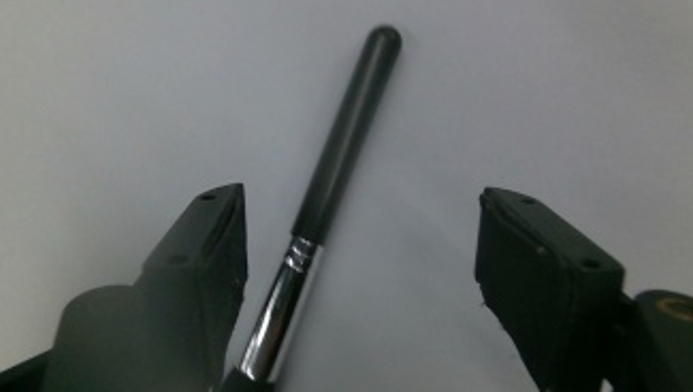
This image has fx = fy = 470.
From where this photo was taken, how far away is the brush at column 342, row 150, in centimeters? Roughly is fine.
15 cm
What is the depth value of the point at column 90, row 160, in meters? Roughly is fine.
0.16 m
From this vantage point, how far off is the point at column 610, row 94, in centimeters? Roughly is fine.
15 cm
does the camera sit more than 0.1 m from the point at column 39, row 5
Yes
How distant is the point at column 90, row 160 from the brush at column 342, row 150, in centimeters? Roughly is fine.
9 cm
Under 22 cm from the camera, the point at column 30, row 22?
Yes
